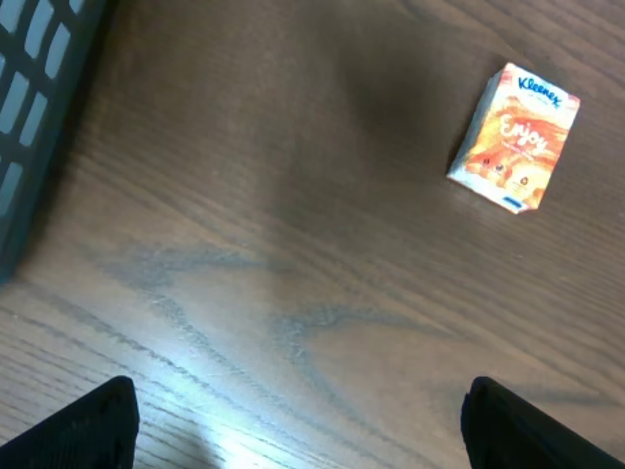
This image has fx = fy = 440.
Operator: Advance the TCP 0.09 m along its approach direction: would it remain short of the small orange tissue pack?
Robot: Yes
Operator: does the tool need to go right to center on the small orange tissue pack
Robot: Yes
